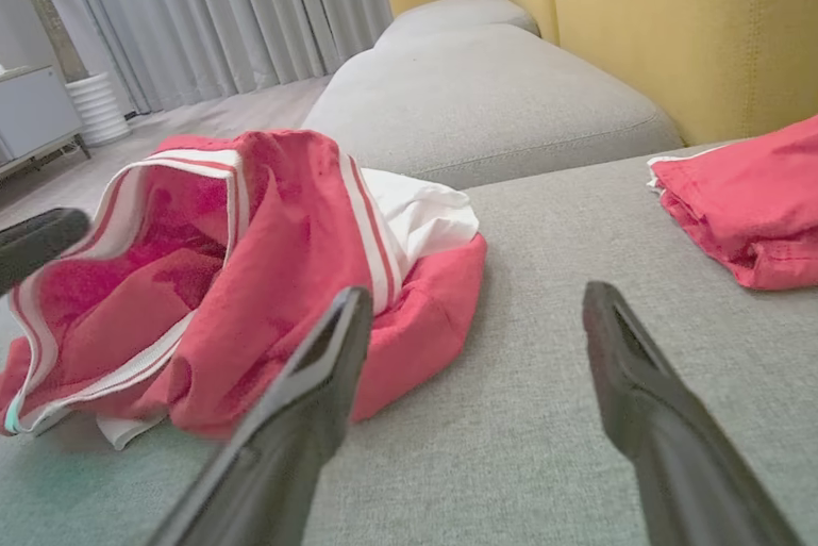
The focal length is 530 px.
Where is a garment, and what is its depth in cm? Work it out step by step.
Position in the image: (249, 224)
Endpoints: (11, 308), (485, 253)
Span in pixels = √((485 − 11)² + (308 − 253)²) = 477 px
Actual span ≈ 22.7 cm
Distance from the camera = focal length × actual span ÷ span in pixels = 530 × 22.7 ÷ 477 = 25.2 cm
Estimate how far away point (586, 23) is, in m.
1.153
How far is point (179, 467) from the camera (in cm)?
22.0
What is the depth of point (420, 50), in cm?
117.1
